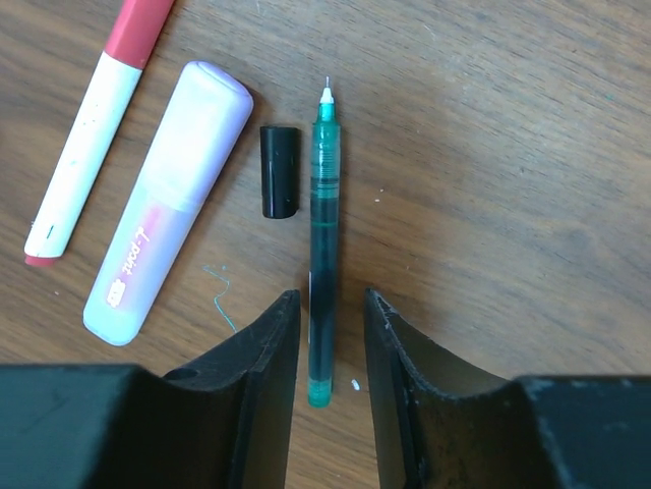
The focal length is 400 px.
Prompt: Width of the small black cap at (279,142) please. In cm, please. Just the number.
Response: 1.2

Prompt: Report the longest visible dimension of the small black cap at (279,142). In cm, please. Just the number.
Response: 3.0

